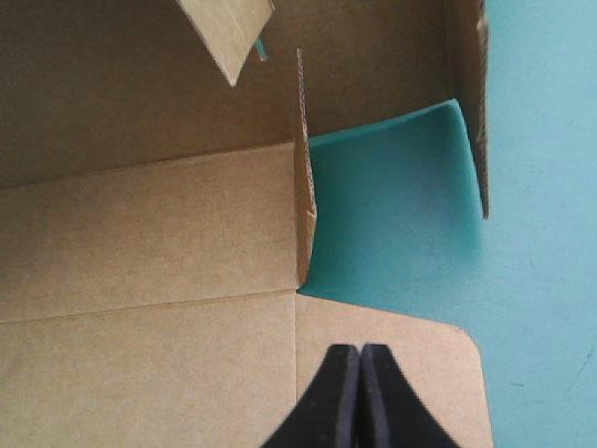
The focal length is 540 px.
Q: In standard image coordinates, is the x value of the smooth teal-green cover at pixel (578, 288) less than half the image width?
A: No.
Q: Does the left side of the frame lie nearer to the box at pixel (163, 342) than the right side does?
A: Yes.
